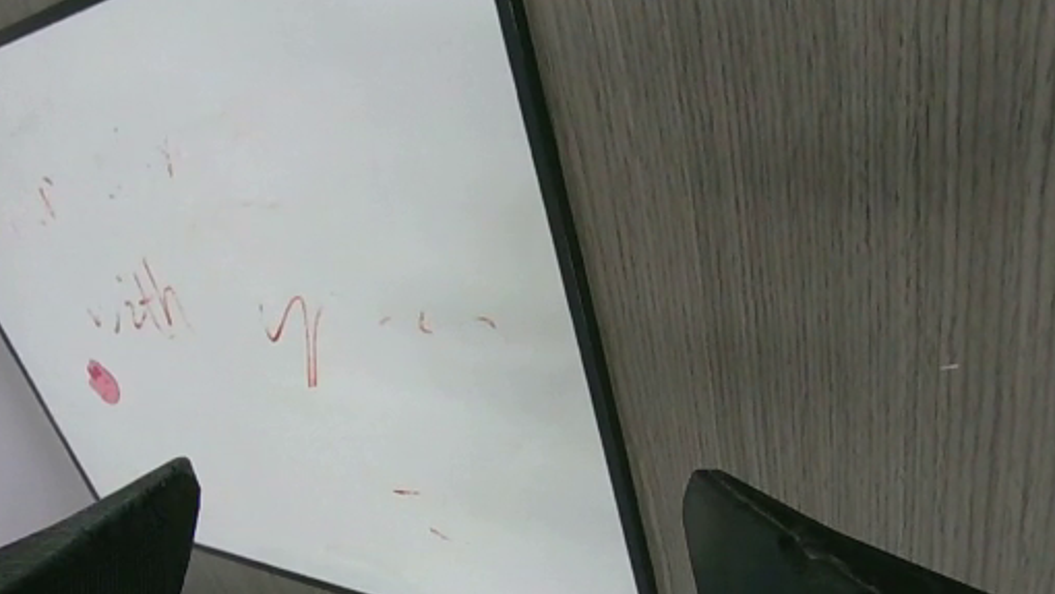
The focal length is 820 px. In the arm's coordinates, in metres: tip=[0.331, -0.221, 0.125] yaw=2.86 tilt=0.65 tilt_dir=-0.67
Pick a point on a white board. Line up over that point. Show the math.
White board: at (238, 189)
Spot straight below the gripper: (682, 245)
Gap right in the picture ≈ -0.171 m
Gap up in the picture ≈ -0.025 m (as if seen from straight overhead; perspective puts the point's pixel above the landing spot)
Picture right, in the arm's axes = (cos(yaw), sin(yaw)) = (cos(2.86), sin(2.86)) = (-0.961, 0.278)
Picture up, in the arm's axes = (-sin(yaw), cos(yaw)) = (-0.278, -0.961)
Move = gap right × picture right + gap up × picture up = -0.171 × (-0.961, 0.278) + (-0.025) × (-0.278, -0.961) = (0.171, -0.024) m
Target = tip + move = (0.331, -0.221) + (0.171, -0.024) = (0.502, -0.245) m
Length of the move = √(0.171² + (-0.024)²) = 0.173 m
Lined up already (within 0.02 m)? 0.173 ≥ 0.02, so no
